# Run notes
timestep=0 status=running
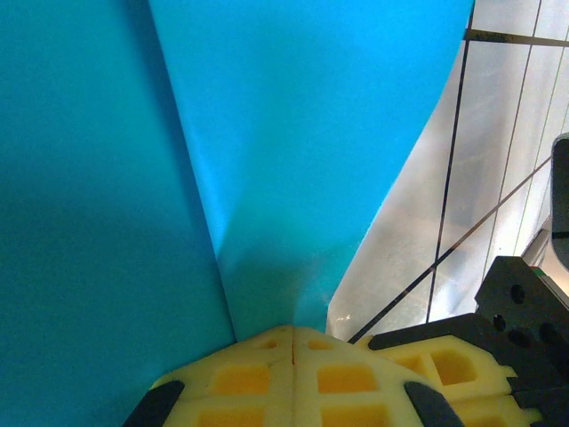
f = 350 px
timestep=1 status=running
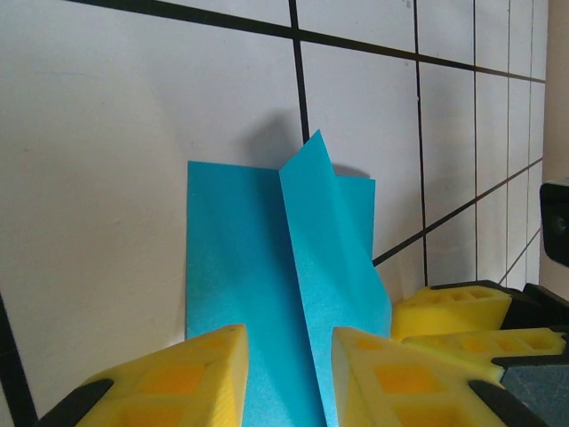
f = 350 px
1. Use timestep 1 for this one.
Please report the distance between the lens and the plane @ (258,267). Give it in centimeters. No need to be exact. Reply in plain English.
By my estimate, the plane @ (258,267) is 12 cm from the camera.
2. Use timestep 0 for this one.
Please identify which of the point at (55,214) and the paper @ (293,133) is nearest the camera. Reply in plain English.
Weighing the point at (55,214) against the paper @ (293,133) for camera distance, the nearer is the point at (55,214).
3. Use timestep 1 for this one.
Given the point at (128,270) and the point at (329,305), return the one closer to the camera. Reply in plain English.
The nearer to the camera, of the point at (128,270) and the point at (329,305), is the point at (128,270).
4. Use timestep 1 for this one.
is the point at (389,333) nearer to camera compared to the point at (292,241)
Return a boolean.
false
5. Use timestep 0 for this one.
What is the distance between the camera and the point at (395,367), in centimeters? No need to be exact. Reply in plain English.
The point at (395,367) has a depth from the camera of 7 cm.
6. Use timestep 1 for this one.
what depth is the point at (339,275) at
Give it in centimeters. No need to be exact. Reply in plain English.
The point at (339,275) lies at roughly 13 cm from the camera.
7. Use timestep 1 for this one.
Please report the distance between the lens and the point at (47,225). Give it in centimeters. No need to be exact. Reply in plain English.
The distance between the lens and the point at (47,225) is 7 cm.
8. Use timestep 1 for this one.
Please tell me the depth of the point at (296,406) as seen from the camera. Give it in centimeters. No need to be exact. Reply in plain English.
The point at (296,406) sits 14 cm from the camera.
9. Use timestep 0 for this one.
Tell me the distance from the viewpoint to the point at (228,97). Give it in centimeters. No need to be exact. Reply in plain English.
The distance between the lens and the point at (228,97) is 6 cm.
